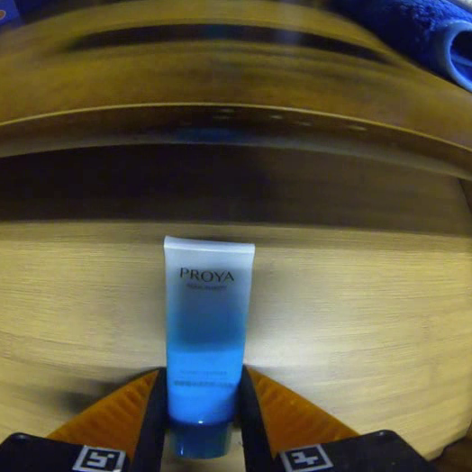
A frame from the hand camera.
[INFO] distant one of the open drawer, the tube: The open drawer.
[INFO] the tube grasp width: 1.4 in.
